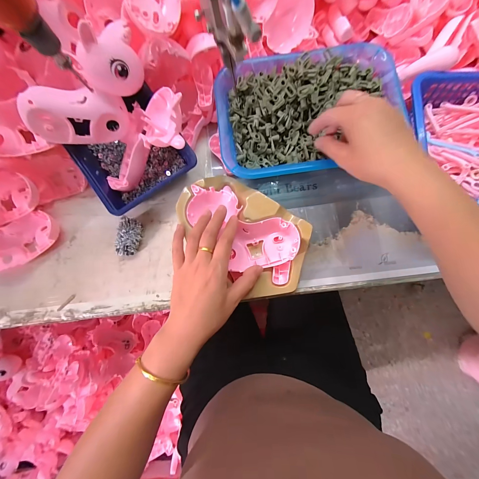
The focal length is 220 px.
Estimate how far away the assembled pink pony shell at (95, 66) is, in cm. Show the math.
Endpoints: (20, 93), (135, 93)
Physical size ≈ 14.4 cm
Apparent size = 135 − 20 = 115 px
Depth = focal length × physical size ÷ apparent size = 220 × 14.4 ÷ 115 = 27.5 cm
